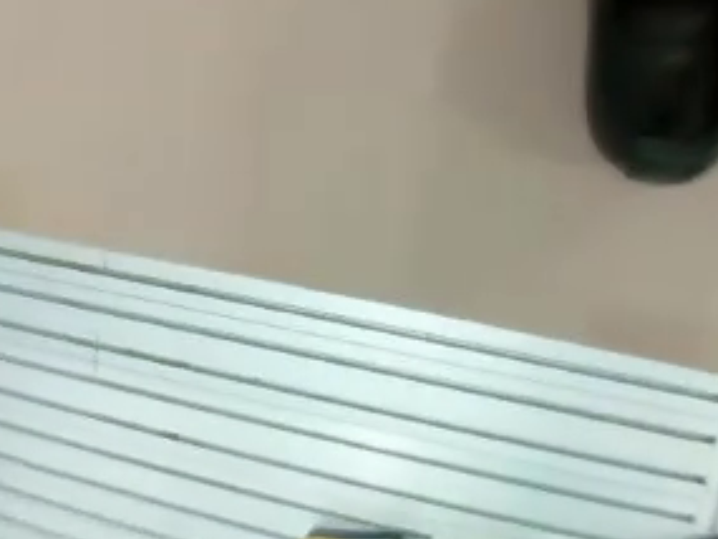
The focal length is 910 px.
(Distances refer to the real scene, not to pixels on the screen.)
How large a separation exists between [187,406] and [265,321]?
0.321 feet

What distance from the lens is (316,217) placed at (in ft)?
1.630

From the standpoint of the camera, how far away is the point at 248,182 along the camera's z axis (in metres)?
0.504

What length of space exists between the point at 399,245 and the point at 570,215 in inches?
3.62

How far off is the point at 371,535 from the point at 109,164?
0.335 meters

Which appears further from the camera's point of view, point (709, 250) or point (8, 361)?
point (8, 361)

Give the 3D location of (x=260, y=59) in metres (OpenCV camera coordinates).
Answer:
(-0.053, -0.115, 0.490)

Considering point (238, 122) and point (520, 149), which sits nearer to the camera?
point (520, 149)

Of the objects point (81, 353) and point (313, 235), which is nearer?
point (313, 235)

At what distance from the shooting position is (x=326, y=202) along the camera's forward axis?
1.620 ft

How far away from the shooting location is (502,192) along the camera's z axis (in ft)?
1.537

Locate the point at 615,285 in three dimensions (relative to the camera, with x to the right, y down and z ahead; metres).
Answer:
(0.132, 0.007, 0.461)

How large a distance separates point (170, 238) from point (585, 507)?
0.340 meters

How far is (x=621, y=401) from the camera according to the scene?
0.601 metres

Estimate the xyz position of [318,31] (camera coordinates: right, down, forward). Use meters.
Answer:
(-0.021, -0.127, 0.479)

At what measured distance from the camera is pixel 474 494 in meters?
0.638

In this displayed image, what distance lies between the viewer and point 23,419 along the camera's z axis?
736mm

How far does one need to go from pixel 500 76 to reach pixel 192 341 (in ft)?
1.089

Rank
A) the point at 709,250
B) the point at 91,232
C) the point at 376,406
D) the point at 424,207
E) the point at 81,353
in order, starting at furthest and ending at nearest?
the point at 81,353 → the point at 376,406 → the point at 91,232 → the point at 424,207 → the point at 709,250

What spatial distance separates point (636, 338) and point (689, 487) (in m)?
0.196

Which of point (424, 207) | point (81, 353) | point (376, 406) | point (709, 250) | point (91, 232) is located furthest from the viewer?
point (81, 353)

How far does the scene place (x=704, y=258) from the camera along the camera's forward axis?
0.446 meters

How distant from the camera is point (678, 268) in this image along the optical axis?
450 mm
